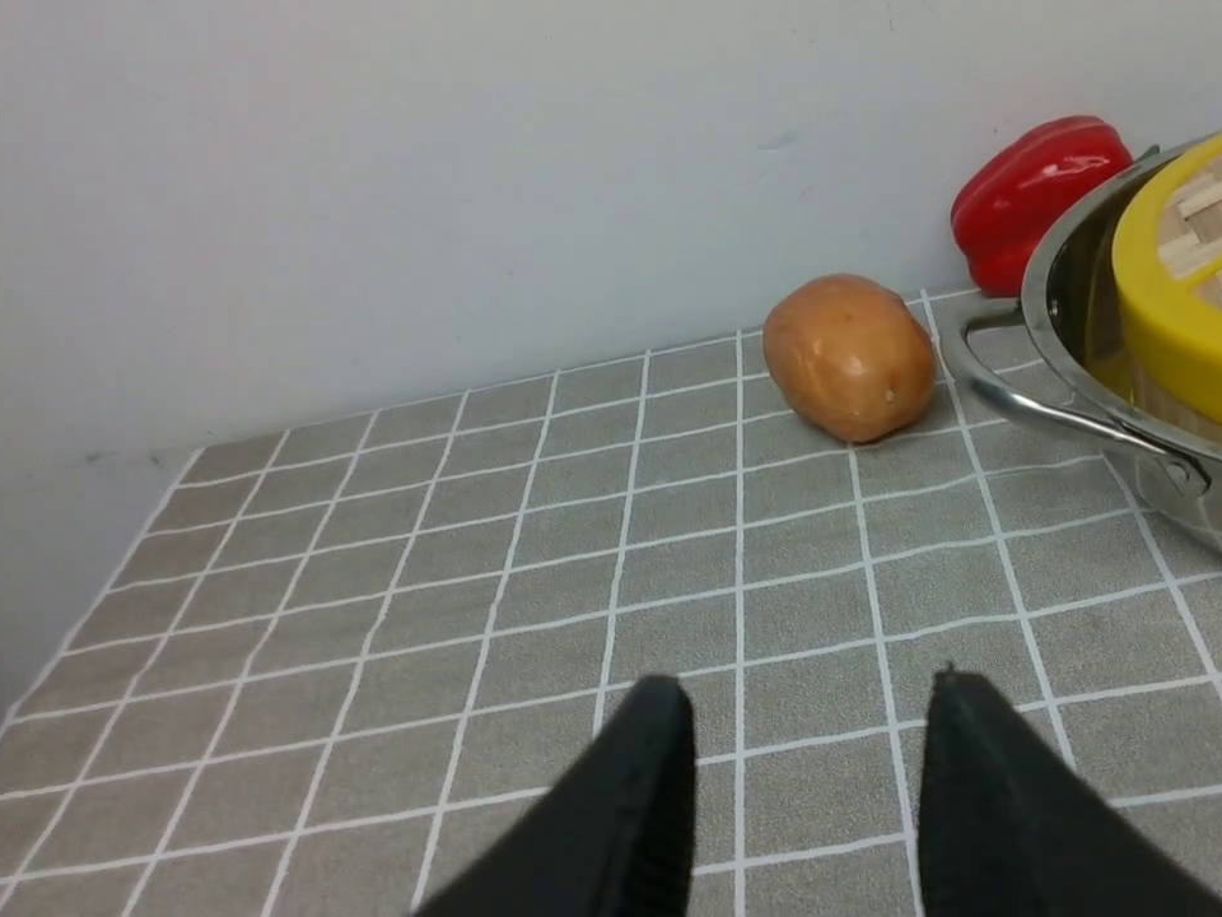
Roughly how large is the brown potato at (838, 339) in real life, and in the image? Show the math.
Physical size ~ 7.2 cm
Opposite edges: (802, 285), (898, 428)
Size in the image = sqrt((898 - 802)**2 + (428 - 285)**2) = 172 px
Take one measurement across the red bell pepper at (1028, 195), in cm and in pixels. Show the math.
Physical size ~ 8.2 cm
Opposite edges: (969, 266), (1095, 117)
Size in the image = sqrt((1095 - 969)**2 + (266 - 117)**2) = 195 px
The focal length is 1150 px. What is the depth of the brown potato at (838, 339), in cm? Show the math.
Distance from the camera = focal length * physical size / size in the image = 1150 * 7.2 / 172 = 48.1 cm
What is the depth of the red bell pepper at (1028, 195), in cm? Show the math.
Distance from the camera = focal length * physical size / size in the image = 1150 * 8.2 / 195 = 48.4 cm
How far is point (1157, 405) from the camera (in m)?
0.34
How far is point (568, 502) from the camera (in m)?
0.48
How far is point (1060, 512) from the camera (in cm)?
39.5
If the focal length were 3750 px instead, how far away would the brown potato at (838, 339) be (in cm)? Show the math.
Distance from the camera = focal length * physical size / size in the image = 3750 * 7.2 / 172 = 157.0 cm
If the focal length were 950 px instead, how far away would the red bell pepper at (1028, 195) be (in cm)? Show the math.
Distance from the camera = focal length * physical size / size in the image = 950 * 8.2 / 195 = 39.9 cm
